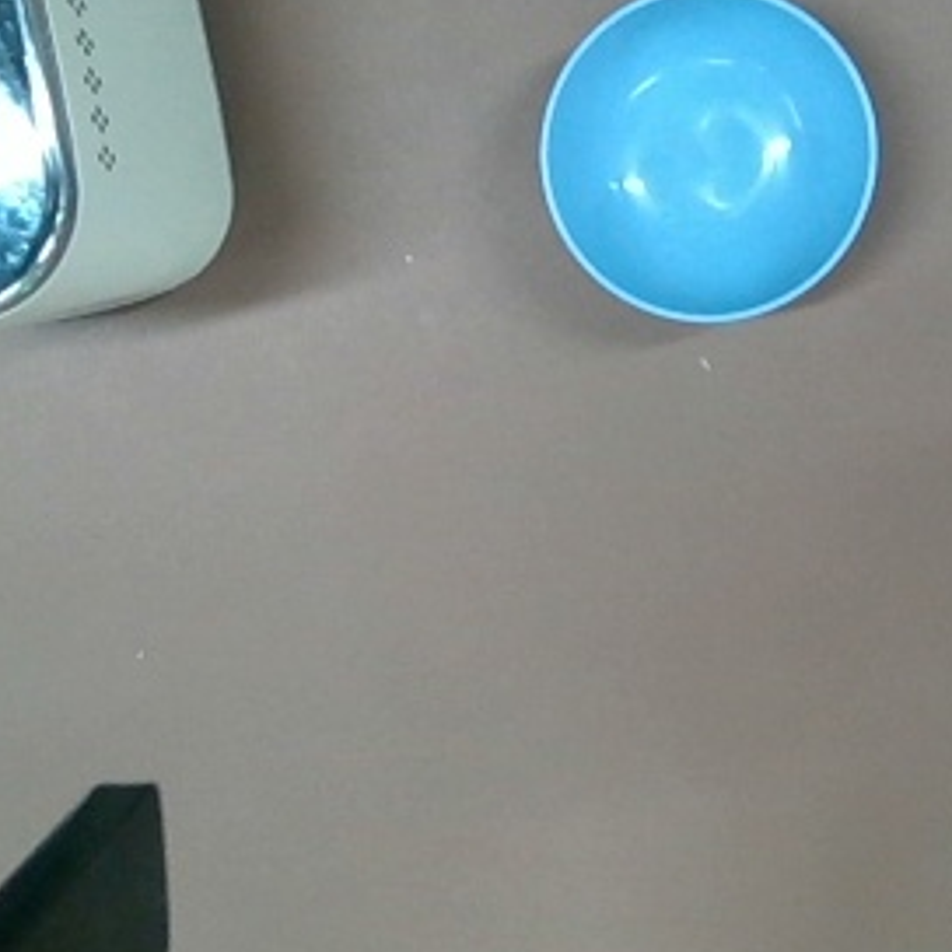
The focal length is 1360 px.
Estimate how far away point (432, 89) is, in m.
0.60
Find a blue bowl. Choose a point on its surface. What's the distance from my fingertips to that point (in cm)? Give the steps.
Where the fingertips would meet: at (562, 874), depth ~ 16.4 cm
Blue bowl: at (712, 127), depth ~ 57.6 cm
Forward = object depth - fingertip depth = 57.6 - 16.4 = 41.2 cm
Right of the fingertips ~ 3.8 cm
Down from the fingertips ~ -16.1 cm
Total distance = sqrt(forward**2 + right**2 + down**2) = sqrt(41.2**2 + 3.8**2 + (-16.1)**2) = 44.4 cm
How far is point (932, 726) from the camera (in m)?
0.62
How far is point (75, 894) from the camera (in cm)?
12.9
